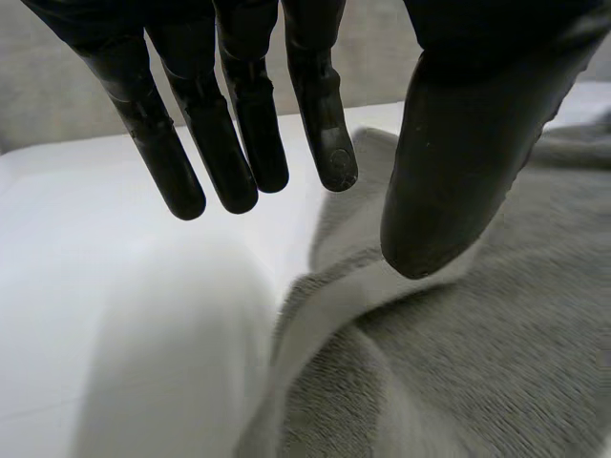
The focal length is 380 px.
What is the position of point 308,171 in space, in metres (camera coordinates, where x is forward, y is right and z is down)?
(0.498, 0.003, -0.081)

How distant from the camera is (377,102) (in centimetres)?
73.6

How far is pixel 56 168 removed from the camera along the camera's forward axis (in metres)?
0.515

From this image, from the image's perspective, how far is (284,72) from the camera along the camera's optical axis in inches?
25.90

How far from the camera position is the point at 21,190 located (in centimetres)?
46.3

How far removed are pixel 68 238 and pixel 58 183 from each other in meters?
0.136

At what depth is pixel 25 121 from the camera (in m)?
0.582

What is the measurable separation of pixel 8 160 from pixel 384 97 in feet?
2.093

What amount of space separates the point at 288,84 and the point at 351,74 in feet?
0.402

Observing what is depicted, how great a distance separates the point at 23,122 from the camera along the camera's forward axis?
1.907 feet

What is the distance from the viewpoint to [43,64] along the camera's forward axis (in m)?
0.554

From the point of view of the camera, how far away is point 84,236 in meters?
0.388

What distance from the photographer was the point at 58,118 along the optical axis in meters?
0.593

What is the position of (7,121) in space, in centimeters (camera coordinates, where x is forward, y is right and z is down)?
(57.4, -46.3, -17.1)

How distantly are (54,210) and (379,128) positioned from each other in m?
0.480

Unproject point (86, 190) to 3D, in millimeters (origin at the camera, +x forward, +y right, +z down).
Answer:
(464, -274, -52)
